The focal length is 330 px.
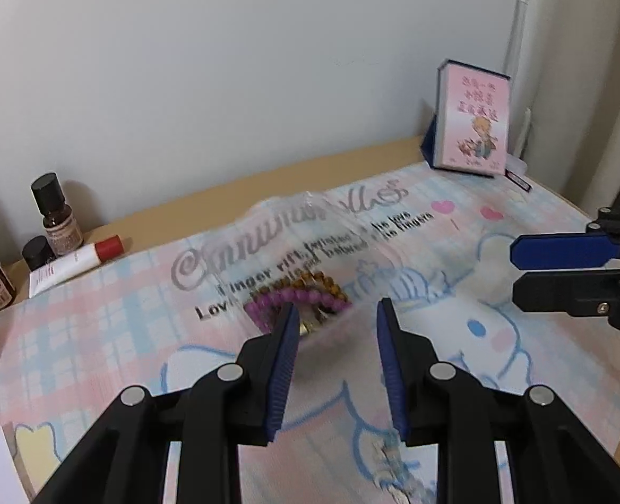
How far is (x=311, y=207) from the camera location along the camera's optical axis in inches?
13.14

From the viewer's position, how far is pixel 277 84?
35.1cm

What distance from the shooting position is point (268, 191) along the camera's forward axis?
369mm

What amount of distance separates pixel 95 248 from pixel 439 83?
0.466 m

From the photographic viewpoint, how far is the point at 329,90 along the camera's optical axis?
0.393 meters

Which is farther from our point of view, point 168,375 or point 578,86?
point 578,86

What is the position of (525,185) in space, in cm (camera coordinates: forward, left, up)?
(41.1, -32.6, 9.8)

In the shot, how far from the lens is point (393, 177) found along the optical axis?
40.0 centimetres

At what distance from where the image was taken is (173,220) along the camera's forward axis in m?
0.323

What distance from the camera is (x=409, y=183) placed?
38.9cm

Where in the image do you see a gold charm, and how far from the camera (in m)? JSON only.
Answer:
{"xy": [399, 472], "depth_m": 0.154}

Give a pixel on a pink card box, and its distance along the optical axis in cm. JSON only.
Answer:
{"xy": [473, 127], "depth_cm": 38.0}

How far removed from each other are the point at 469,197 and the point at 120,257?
39.7 centimetres

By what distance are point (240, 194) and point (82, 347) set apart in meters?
0.235

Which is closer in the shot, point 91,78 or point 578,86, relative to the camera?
point 91,78

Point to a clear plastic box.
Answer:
[303, 249]

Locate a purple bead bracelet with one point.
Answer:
(313, 297)

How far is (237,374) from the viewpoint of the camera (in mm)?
79

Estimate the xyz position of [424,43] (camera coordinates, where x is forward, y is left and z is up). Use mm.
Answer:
(421, -177, 333)

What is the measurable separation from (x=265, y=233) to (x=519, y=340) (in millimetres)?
244
